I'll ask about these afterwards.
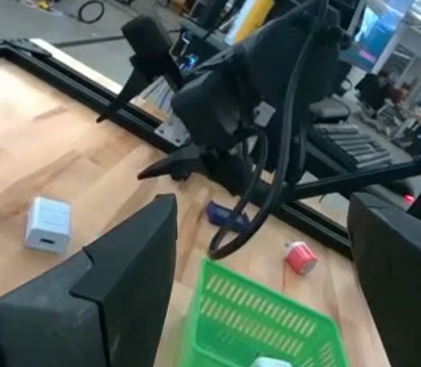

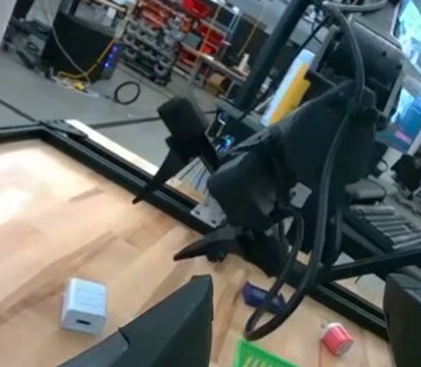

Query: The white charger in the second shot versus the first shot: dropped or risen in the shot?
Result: dropped
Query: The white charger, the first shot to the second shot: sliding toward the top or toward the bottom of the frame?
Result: toward the bottom
